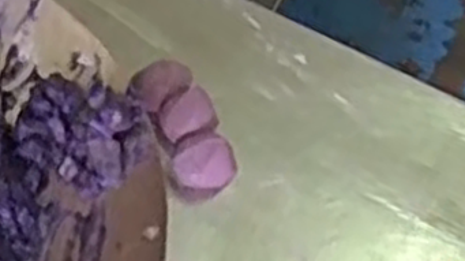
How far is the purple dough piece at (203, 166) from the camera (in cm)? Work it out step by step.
Edge pixels: (203, 132), (203, 201)
Physical size ~ 3.8 cm
Apparent size = 201 - 132 = 69 px
Focal length ~ 950 px
Depth = focal length * physical size / apparent size = 950 * 3.8 / 69 = 52.3 cm
